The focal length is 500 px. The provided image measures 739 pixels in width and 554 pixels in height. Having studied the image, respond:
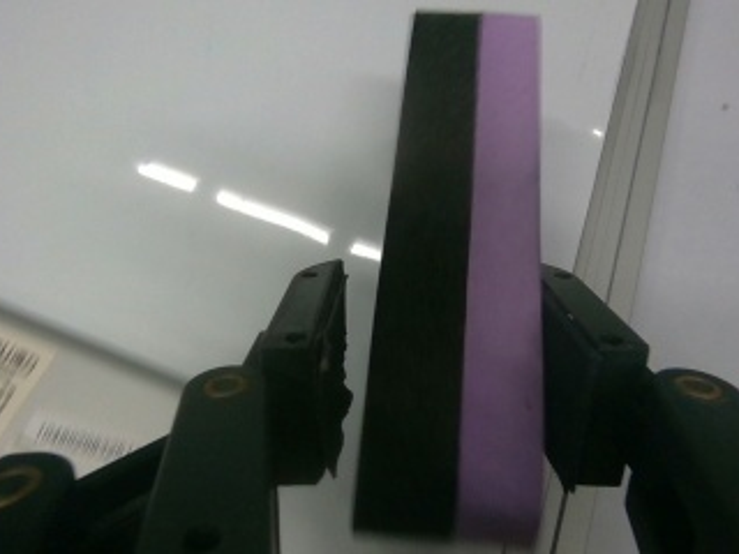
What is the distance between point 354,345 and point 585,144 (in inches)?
3.93

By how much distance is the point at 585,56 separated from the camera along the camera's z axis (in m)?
0.172

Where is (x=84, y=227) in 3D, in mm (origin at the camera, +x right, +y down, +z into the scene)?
(-84, -15, 148)

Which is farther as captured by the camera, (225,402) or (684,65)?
(684,65)

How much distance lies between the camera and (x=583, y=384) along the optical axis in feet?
0.235

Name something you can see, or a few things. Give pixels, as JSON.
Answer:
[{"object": "eraser", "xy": [463, 287]}]

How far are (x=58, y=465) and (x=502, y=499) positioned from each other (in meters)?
0.062

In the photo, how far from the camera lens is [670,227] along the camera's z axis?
155 mm

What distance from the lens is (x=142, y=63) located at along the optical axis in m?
0.170

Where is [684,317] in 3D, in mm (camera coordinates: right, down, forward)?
(92, 12, 144)

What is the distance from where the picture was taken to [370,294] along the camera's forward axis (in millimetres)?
142

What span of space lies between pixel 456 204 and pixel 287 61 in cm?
11.2

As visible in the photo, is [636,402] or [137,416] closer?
[636,402]

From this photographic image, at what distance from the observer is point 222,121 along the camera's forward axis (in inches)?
6.37

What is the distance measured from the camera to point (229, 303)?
140mm

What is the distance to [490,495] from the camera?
81 mm

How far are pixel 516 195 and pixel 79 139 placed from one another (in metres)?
0.139

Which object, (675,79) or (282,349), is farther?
(675,79)
